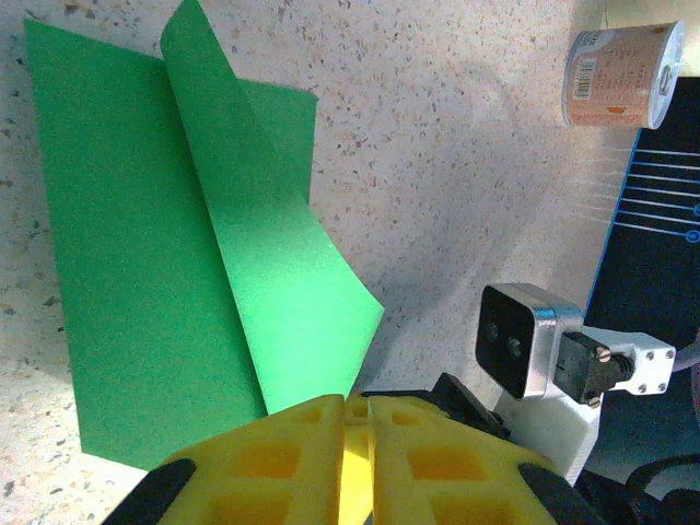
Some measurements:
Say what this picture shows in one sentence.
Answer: A gripper with yellow fingers is at green paper-like material on a speckled surface, with a cylindrical container and a small camera-like device nearby.
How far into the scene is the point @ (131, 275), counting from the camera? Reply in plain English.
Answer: 122 millimeters.
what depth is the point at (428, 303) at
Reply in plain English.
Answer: Looks like 263 millimeters.
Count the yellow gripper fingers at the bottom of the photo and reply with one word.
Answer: Two
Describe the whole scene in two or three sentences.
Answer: Flat green material, part of it lifted or folded over, lies on a pale speckled surface. Yellow gripper fingers reach in from the bottom edge, beside a silver and black camera-like device on a white mount. On the right are a cylindrical container with a barcode on its label and a dark mat with pale lines and a blue edge.
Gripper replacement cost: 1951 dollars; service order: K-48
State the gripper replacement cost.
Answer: The gripper replacement cost is 1951 dollars.
